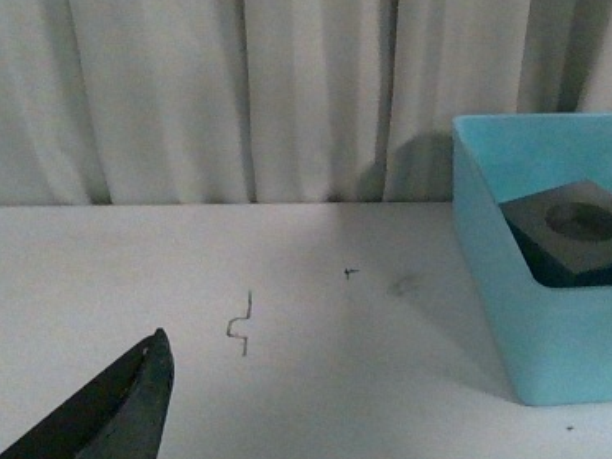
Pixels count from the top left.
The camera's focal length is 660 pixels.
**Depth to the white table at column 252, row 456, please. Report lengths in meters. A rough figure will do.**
0.40

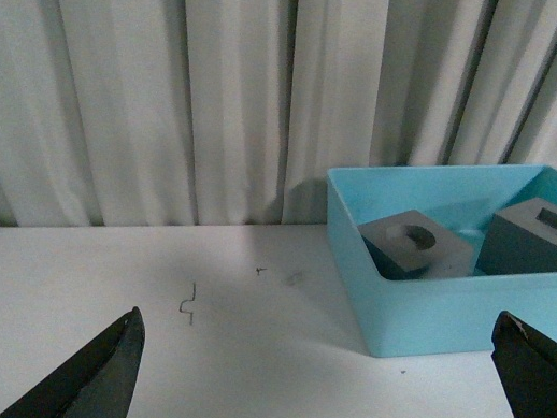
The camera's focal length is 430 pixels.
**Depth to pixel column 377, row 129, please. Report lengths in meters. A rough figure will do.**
0.57

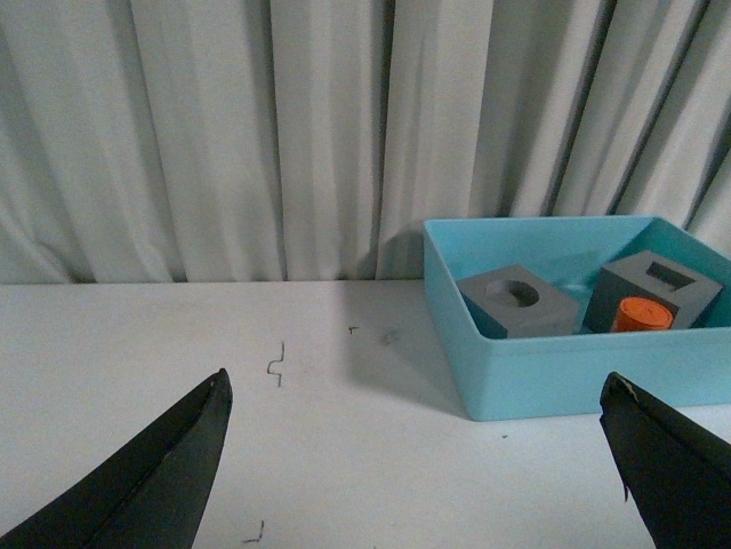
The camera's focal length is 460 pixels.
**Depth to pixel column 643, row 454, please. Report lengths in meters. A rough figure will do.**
0.09

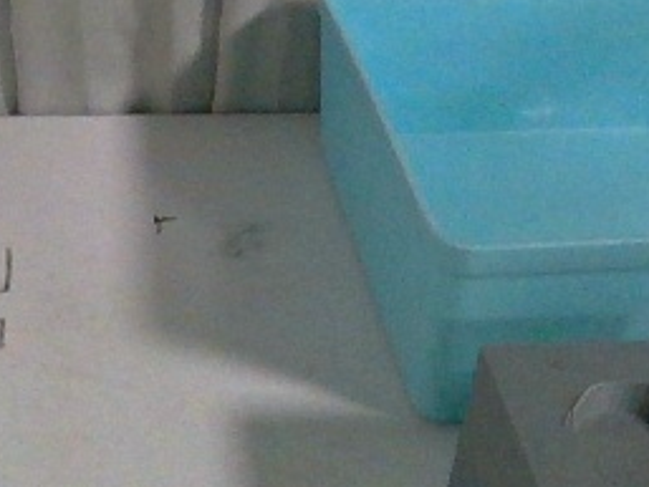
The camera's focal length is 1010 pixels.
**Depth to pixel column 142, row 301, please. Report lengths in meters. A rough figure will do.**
0.48

